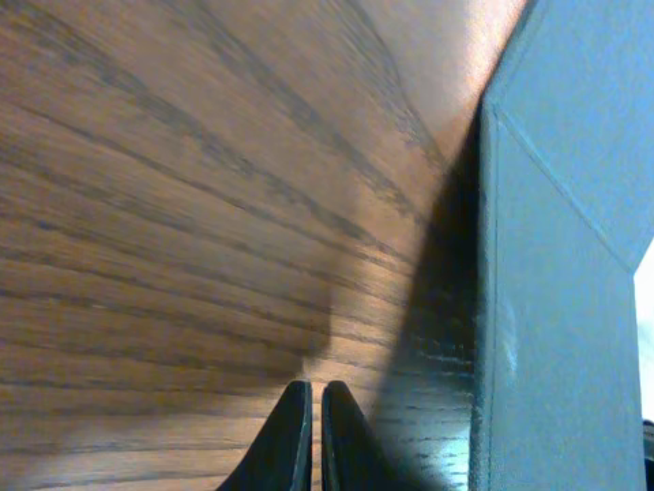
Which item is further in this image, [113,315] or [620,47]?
[620,47]

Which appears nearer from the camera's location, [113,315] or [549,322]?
[113,315]

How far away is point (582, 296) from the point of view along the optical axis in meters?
0.170

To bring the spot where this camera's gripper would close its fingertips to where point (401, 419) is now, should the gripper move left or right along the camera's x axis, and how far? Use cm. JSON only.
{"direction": "right", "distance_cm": 2.8}

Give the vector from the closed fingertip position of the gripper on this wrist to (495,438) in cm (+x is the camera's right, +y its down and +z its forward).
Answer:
(4.8, 1.7, 2.3)

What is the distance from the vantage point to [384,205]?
10.5 cm

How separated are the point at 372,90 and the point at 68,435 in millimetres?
85

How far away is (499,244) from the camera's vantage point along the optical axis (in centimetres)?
12.4

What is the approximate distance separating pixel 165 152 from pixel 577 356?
16.1cm

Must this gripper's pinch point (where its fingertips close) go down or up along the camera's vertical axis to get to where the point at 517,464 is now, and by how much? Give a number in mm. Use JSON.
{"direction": "down", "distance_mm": 29}

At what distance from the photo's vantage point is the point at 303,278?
0.316 ft

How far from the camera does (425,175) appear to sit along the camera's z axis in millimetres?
110

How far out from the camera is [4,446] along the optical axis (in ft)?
0.222

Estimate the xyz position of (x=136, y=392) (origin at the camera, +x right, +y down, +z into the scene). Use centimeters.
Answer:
(-3.5, 2.7, 7.9)

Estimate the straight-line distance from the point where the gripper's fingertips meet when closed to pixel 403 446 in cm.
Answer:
7.8

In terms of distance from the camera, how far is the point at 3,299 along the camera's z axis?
0.061 metres

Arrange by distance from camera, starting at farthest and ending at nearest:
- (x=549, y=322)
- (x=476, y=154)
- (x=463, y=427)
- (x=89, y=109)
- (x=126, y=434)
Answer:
(x=463, y=427) → (x=549, y=322) → (x=476, y=154) → (x=126, y=434) → (x=89, y=109)

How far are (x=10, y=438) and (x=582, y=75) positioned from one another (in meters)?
0.175

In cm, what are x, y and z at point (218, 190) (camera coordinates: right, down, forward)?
(-1.9, -1.0, 7.6)

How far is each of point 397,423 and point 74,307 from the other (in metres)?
0.112

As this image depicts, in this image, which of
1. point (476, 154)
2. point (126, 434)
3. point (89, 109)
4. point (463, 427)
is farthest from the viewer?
point (463, 427)

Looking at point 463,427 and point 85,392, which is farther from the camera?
point 463,427

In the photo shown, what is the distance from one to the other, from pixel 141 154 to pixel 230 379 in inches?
2.00

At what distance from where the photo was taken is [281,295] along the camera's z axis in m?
0.094

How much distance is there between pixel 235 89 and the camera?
2.81 inches

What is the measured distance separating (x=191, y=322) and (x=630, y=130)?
0.189 metres

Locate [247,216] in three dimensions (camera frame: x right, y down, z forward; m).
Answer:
(-0.015, -0.005, 0.081)
